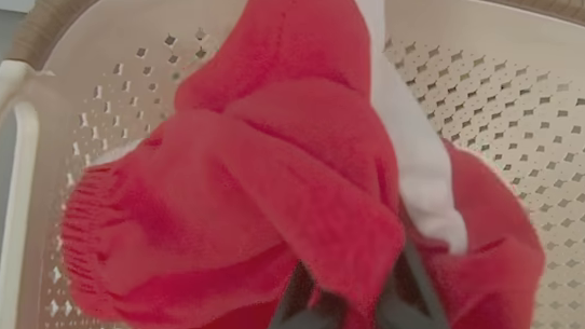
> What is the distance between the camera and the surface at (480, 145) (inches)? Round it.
11 inches
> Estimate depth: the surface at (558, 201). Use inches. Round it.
10 inches
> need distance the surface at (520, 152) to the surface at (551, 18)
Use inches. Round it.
3 inches
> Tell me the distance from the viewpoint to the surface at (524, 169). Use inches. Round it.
10 inches
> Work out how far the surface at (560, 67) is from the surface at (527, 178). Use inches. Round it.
2 inches
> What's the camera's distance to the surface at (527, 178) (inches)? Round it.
10 inches
